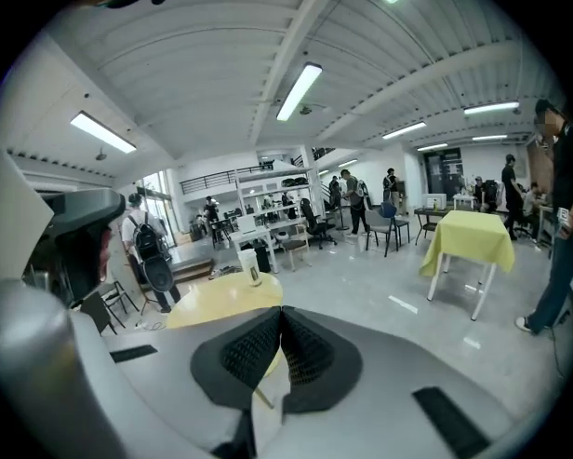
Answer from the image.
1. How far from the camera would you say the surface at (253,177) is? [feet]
9.9
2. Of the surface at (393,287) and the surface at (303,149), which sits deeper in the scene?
surface at (303,149)
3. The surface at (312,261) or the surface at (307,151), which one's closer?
surface at (312,261)
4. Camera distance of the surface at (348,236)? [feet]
11.4
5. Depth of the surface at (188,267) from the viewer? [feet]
9.0
